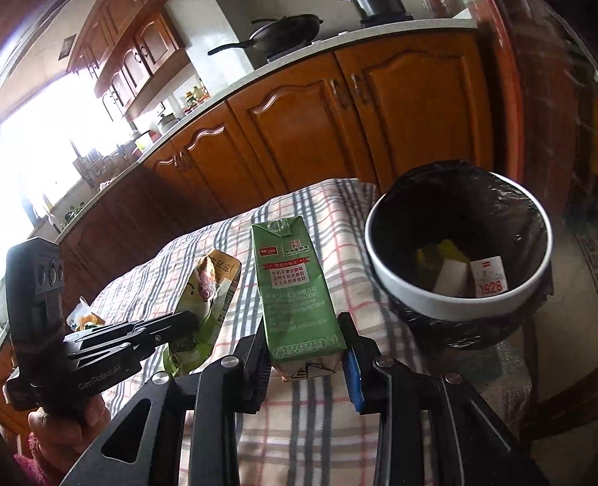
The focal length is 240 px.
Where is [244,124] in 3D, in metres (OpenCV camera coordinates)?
(-0.220, -0.480, 0.846)

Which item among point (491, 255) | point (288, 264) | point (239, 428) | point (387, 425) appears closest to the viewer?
point (387, 425)

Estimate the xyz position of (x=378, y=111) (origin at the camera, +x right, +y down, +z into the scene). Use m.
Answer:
(0.250, -0.425, 0.641)

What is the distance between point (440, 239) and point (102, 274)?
5.207 feet

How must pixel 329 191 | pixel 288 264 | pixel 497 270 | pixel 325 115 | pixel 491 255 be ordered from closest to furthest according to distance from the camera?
1. pixel 288 264
2. pixel 497 270
3. pixel 491 255
4. pixel 329 191
5. pixel 325 115

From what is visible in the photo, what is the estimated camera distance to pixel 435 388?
57 mm

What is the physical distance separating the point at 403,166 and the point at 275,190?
56.2 cm

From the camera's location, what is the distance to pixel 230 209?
1244 mm

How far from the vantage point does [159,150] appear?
43.50 inches

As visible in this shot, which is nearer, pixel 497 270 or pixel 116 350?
pixel 116 350

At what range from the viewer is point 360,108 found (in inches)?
25.82

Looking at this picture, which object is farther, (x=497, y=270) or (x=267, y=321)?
(x=497, y=270)

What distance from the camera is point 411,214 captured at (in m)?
0.27

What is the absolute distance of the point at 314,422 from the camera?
0.13 metres

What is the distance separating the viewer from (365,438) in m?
0.11

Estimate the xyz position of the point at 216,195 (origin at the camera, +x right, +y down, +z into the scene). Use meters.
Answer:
(-0.448, -0.260, 1.205)

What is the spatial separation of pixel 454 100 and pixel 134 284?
3.381ft

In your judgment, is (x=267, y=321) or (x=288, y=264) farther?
(x=288, y=264)

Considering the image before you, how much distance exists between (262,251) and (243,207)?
3.662 ft

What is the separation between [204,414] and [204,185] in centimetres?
128.2

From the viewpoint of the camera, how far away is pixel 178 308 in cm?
16.4

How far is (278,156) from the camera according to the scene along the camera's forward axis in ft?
2.98

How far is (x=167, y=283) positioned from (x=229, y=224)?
16.4cm
